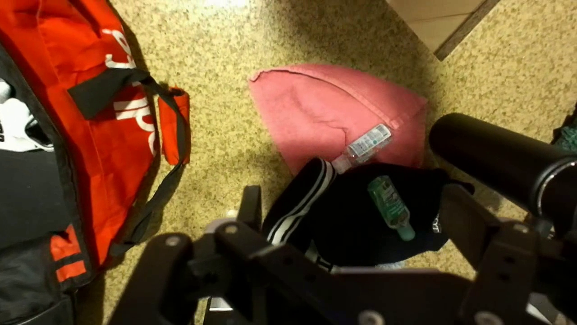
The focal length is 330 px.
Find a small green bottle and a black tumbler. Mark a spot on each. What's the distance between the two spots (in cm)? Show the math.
Small green bottle: pixel (388, 203), depth ≈ 49.7 cm
Black tumbler: pixel (500, 160), depth ≈ 37.6 cm
Gap across the image ≈ 11.2 cm
Depth gap = 49.7 - 37.6 = 12.1 cm
Straight-line distance = √(gap across the image² + depth gap²) = √(11.2² + 12.1²) = 16.5 cm
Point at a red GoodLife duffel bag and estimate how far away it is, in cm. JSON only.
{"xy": [110, 182], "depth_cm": 40.3}
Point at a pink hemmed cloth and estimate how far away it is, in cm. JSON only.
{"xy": [311, 109], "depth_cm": 48.6}
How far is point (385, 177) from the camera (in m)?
0.495
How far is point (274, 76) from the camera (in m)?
0.468
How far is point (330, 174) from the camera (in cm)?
49.9
